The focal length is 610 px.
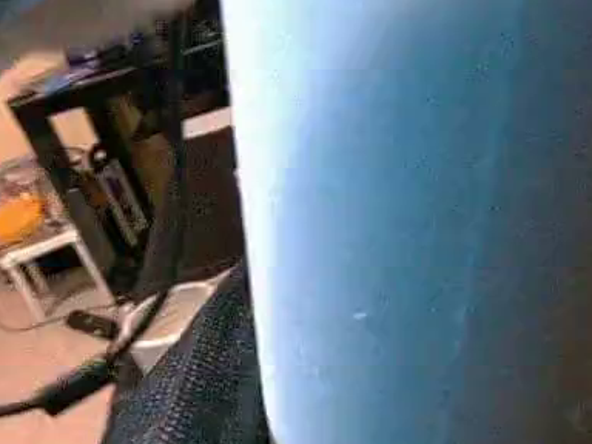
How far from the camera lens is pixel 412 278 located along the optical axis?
49 millimetres

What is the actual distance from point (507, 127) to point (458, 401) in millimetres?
27

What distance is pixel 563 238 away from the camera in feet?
0.15

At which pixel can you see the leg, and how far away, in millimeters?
(491,156), 42 millimeters

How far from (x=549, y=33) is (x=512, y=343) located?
0.03m

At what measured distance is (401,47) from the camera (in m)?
0.04

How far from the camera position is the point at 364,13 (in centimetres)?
4.1

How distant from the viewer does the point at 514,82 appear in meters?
0.04

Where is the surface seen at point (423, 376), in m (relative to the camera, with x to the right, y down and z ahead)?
(0.011, 0.014, 0.054)

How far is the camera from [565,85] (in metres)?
0.04

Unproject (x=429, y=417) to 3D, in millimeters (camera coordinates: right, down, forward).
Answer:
(12, 18, 56)

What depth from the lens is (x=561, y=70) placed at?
0.04 metres

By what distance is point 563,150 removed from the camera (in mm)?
41
